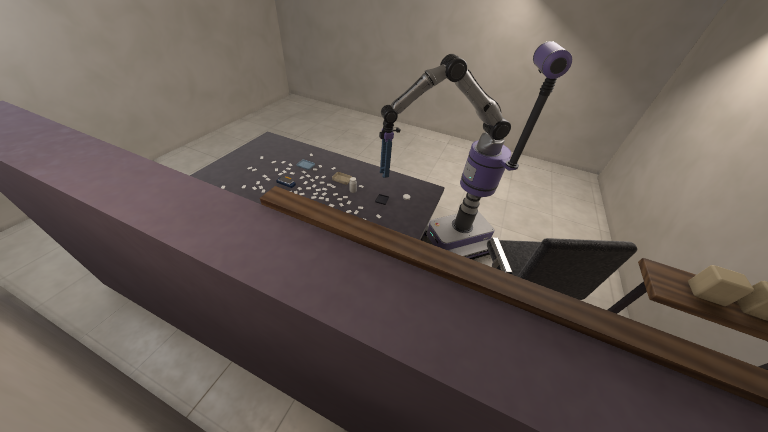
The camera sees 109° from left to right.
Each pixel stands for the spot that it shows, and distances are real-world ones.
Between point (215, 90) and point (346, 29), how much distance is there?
6.798 feet

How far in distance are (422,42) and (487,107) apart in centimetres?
267.7

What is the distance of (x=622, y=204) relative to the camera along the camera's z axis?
2979 millimetres

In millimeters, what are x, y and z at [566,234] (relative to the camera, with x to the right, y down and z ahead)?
(1952, 198, 2954)

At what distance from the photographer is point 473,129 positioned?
4226mm

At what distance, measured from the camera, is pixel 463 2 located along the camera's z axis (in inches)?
131.87

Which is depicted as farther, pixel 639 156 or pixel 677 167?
pixel 639 156

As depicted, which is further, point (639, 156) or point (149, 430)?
point (639, 156)

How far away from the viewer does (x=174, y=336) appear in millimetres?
1918

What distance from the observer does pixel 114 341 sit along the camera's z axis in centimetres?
186.7

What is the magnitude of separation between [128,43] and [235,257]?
3496mm

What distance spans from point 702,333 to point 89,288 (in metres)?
4.197

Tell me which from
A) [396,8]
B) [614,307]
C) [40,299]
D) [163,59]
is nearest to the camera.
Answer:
[614,307]

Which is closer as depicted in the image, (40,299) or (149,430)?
(149,430)

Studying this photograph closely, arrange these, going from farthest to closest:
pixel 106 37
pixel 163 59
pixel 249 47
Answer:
1. pixel 249 47
2. pixel 163 59
3. pixel 106 37

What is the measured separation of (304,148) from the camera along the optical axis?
7.979 ft

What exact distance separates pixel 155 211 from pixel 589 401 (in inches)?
52.04

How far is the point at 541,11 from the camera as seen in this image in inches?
122.56

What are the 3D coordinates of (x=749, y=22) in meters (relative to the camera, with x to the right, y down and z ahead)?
(2.842, -1.505, 2.148)

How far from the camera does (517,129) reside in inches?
156.20

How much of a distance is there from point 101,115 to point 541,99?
3.983 metres

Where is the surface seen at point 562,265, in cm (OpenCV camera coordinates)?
(95.9, 26.6, 148.4)

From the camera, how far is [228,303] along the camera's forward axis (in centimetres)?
95.0
